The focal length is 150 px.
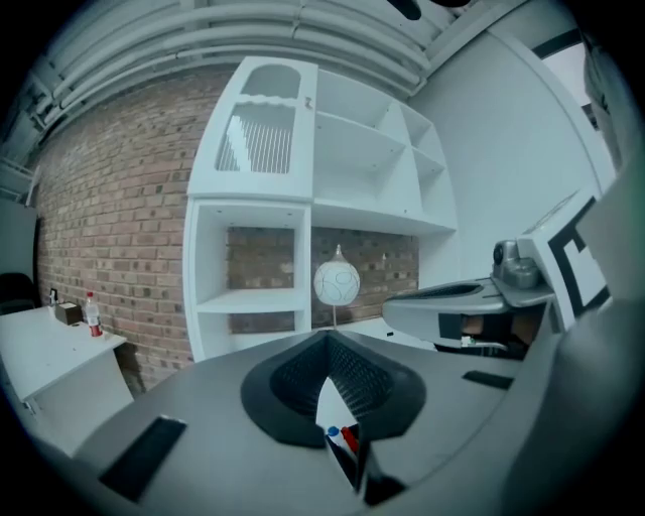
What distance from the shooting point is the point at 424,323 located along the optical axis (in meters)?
0.098

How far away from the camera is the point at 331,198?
0.639m

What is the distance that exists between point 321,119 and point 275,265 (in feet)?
1.877

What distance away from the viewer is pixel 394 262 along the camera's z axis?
2.683 feet

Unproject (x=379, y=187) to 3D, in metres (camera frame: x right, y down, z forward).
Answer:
(0.263, -0.329, 0.682)

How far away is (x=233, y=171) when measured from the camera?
294mm

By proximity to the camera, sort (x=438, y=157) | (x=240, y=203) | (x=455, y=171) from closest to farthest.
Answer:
(x=240, y=203) → (x=455, y=171) → (x=438, y=157)

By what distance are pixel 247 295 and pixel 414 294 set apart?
0.440m

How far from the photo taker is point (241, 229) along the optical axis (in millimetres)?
583

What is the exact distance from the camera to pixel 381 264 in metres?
0.788

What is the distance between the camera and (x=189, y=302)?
26.9 centimetres

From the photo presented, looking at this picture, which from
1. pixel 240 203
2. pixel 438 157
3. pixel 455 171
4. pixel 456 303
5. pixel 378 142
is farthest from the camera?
pixel 438 157

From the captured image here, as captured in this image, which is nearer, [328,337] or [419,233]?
[328,337]

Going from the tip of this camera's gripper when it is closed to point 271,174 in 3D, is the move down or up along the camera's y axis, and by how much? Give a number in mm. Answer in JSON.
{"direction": "up", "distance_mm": 242}

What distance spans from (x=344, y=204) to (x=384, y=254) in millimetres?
504

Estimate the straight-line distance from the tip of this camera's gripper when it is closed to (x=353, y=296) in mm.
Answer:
306

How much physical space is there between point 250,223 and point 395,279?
77.5 cm

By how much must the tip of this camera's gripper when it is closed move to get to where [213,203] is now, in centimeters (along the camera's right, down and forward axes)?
(-26.4, -17.4, 18.4)

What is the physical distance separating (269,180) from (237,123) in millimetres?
214

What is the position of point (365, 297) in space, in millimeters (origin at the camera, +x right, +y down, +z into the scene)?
(206, 216, 752)

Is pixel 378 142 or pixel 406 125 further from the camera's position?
pixel 406 125

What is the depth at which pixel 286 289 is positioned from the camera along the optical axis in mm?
564

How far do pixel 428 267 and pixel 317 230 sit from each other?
62.4 centimetres

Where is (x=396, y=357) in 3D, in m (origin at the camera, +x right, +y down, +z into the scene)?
(0.036, 0.051, 0.064)

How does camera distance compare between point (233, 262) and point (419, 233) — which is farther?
point (419, 233)

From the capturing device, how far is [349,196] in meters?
0.667

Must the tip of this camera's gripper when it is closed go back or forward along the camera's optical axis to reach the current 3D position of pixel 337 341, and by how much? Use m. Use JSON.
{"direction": "back", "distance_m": 0.018}
